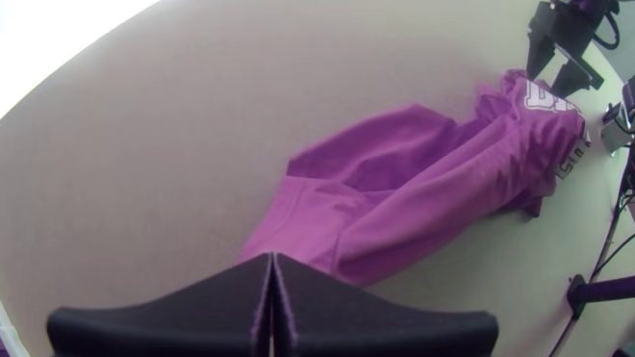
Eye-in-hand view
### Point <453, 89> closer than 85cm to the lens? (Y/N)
Y

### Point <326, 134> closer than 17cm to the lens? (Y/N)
N

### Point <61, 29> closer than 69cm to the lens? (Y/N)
Y

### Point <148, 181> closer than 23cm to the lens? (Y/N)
N

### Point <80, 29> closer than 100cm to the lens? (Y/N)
Y

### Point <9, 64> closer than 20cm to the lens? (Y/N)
N

